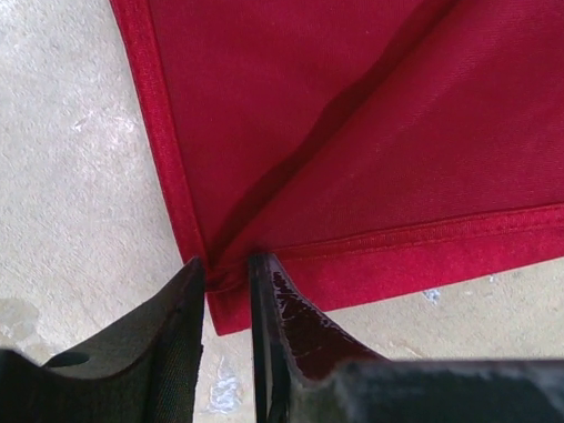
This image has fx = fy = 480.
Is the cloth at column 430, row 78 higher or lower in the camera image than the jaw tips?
Higher.
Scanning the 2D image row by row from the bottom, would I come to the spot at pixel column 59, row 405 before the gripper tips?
Yes.
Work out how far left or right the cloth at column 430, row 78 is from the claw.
Right by 57 mm.
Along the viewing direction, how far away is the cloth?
136 mm.
